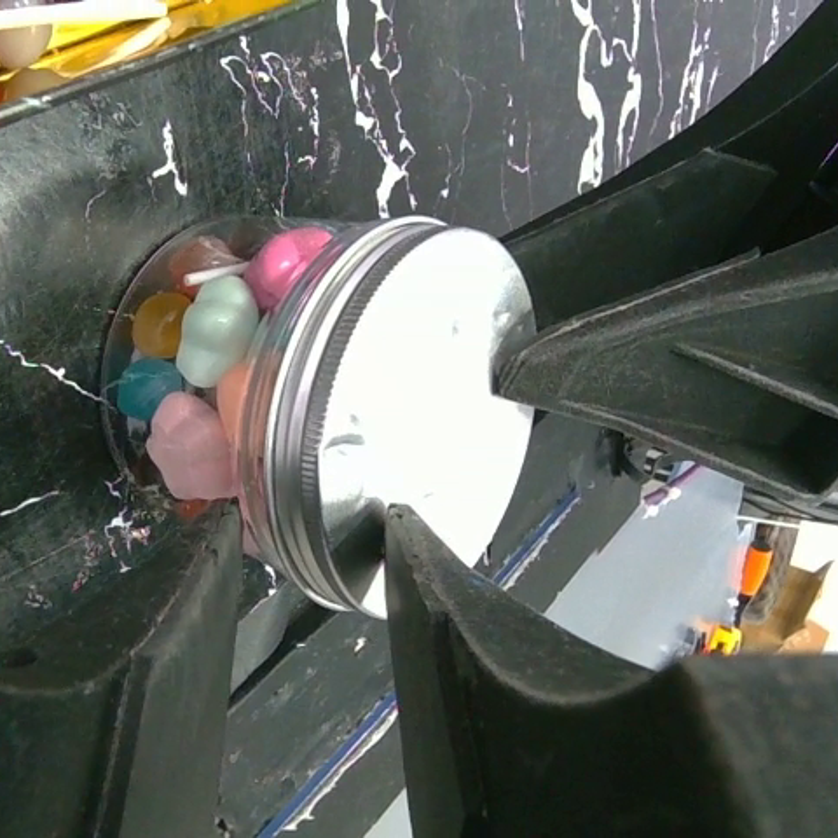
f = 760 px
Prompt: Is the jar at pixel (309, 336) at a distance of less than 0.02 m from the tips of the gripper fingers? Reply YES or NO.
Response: NO

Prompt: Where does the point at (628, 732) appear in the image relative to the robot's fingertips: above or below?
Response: below

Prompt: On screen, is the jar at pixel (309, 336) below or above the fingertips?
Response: above

